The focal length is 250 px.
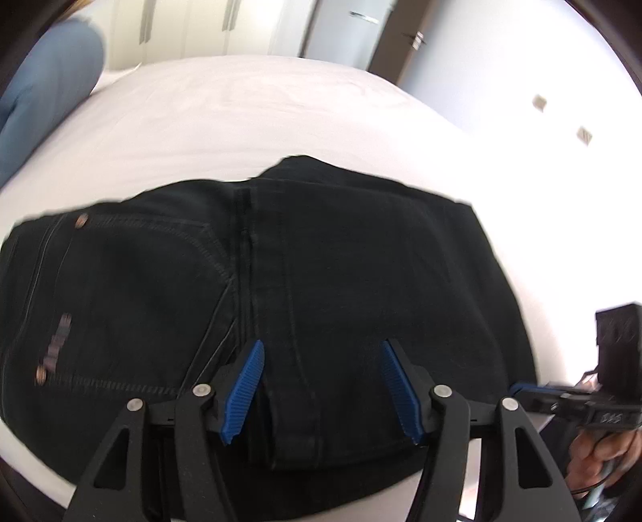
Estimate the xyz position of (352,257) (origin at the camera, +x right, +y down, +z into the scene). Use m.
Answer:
(0.025, -0.014, 0.182)

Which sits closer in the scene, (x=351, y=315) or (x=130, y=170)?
(x=351, y=315)

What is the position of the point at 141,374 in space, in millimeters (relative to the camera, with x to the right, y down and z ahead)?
(-103, 57, 108)

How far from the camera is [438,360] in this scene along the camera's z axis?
6.43 inches

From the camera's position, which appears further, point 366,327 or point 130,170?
point 130,170

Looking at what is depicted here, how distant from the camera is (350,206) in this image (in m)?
0.201

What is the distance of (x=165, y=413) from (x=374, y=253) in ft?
0.560

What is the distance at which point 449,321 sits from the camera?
0.179 m

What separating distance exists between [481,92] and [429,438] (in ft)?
6.220

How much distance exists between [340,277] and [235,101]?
0.443 m

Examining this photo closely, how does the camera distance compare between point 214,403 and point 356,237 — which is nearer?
point 214,403

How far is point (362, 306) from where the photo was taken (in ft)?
0.544

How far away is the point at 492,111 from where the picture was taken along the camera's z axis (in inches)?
39.45

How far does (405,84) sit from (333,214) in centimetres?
246.3

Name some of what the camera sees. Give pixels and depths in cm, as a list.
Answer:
- white bed (249, 117): 34.4 cm

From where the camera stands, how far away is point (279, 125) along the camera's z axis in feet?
1.107

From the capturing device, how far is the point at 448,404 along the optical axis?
0.065m

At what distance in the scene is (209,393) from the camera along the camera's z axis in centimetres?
7.3
